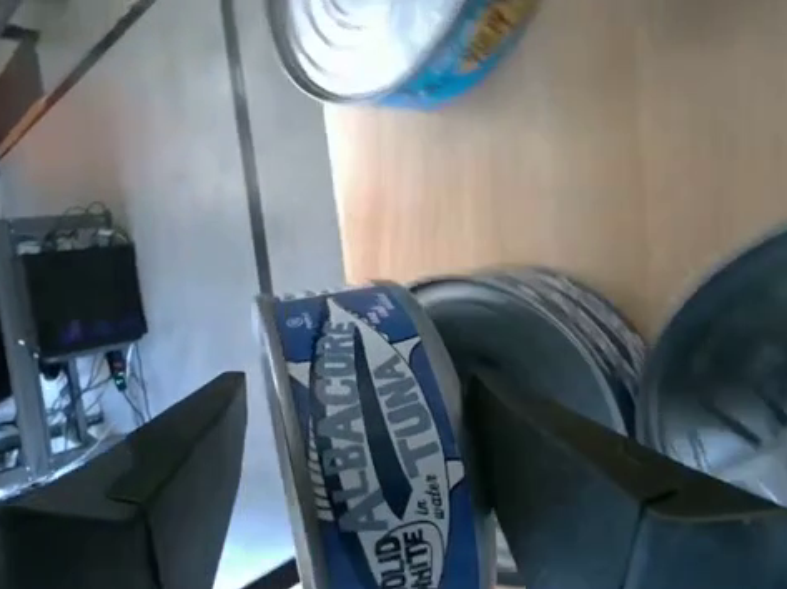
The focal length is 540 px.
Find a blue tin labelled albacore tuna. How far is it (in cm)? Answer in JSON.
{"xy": [373, 436], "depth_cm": 9.5}
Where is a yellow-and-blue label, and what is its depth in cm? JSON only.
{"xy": [461, 60], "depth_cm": 14.6}
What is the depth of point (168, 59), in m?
2.032
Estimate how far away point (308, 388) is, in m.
0.096
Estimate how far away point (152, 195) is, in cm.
230.0
